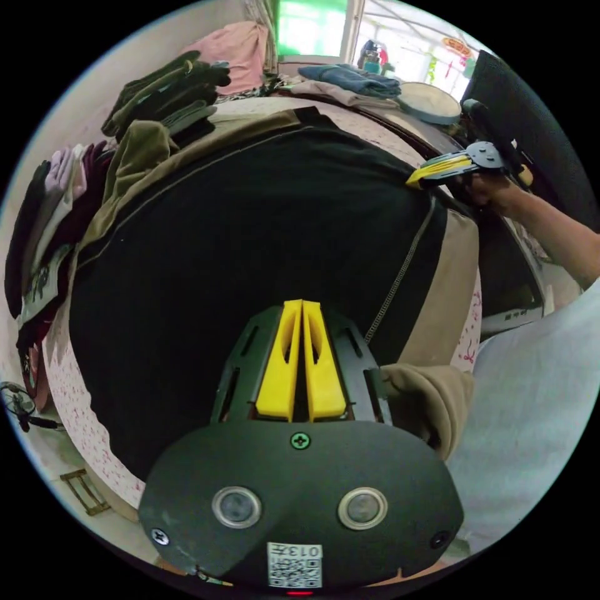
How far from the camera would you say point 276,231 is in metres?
0.205

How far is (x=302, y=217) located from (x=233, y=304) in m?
0.138

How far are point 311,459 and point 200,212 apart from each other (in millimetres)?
289

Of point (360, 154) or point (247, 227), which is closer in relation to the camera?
point (247, 227)

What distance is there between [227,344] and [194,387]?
0.064 meters

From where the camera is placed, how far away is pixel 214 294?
0.598ft

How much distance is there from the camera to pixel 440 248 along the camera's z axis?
215 millimetres

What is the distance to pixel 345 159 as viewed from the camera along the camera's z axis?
0.248m

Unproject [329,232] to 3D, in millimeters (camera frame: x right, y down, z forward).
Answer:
(33, -90, 208)

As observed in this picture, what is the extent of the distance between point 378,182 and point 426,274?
0.170 m

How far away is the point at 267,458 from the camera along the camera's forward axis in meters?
0.041

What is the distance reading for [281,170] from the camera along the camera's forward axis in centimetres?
23.6

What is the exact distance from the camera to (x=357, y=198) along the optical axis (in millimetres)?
223

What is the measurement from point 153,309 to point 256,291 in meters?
0.139

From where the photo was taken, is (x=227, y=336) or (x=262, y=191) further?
(x=262, y=191)

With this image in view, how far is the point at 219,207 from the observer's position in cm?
21.3

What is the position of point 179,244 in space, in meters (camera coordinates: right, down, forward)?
(-0.169, -0.081, 0.195)

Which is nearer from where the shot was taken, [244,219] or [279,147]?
[244,219]

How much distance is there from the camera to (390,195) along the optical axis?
0.230 metres

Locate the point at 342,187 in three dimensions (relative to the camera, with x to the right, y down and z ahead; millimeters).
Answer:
(59, -177, 228)

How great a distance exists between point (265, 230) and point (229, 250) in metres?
0.051
